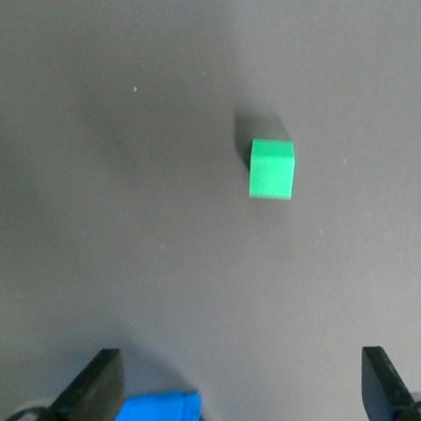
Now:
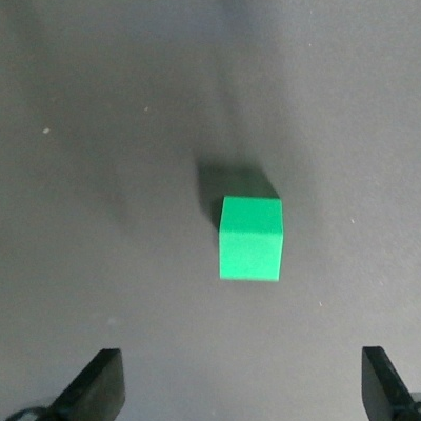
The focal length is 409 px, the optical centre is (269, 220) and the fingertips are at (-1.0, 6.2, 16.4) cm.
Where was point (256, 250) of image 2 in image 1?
[275, 173]
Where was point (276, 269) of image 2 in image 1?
[289, 190]
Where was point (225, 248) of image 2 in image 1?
[253, 172]
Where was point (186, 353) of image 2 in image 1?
[216, 277]
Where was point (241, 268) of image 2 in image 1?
[264, 188]
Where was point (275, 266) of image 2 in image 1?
[288, 187]
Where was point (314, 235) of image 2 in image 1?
[316, 172]
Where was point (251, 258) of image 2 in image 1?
[271, 180]
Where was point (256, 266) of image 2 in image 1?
[275, 186]
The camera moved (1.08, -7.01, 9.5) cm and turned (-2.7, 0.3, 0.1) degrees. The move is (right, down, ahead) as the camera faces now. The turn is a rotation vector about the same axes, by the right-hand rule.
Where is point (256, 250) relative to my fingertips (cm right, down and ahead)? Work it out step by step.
In image 1: (275, 173)
Lens distortion: small
Corrected for the turn = (275, 173) rotated by (2.7, -0.3, -0.1) degrees = (273, 153)
Parallax in y = 153 - 250 = -97 px
Pixels from centre = 153 - 220 = -67 px
Depth = (focal length * move down - pixels from centre * move ahead) / parallax = (409 * (-7.01) - (-67) * 9.5) / (-97) = (-2867.09 - (-636.5)) / (-97) = -2230.59 / (-97) = 23.0 cm
Right of the camera = (x - centre x) * depth / focal length = (256 - 269) * 23.0 / 409 = -0.7 cm
Down from the camera = (y - centre y) * depth / focal length = (250 - 220) * 23.0 / 409 = 1.7 cm
From the fingertips = (right, down, depth) - fingertips = (-0.7, 1.7, 23.0) - (-1.0, 6.2, 16.4) = (0.3, -4.5, 6.6) cm
Between the fingers? no
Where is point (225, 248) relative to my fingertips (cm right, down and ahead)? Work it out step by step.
In image 1: (253, 172)
Lens distortion: small
Corrected for the turn = (253, 172) rotated by (2.7, -0.3, -0.1) degrees = (251, 152)
Parallax in y = 152 - 248 = -96 px
Pixels from centre = 152 - 220 = -68 px
Depth = (focal length * move down - pixels from centre * move ahead) / parallax = (409 * (-7.01) - (-68) * 9.5) / (-96) = (-2867.09 - (-646)) / (-96) = -2221.09 / (-96) = 23.1 cm
Right of the camera = (x - centre x) * depth / focal length = (225 - 269) * 23.1 / 409 = -2.5 cm
Down from the camera = (y - centre y) * depth / focal length = (248 - 220) * 23.1 / 409 = 1.6 cm
From the fingertips = (right, down, depth) - fingertips = (-2.5, 1.6, 23.1) - (-1.0, 6.2, 16.4) = (-1.5, -4.6, 6.7) cm
Between the fingers? no
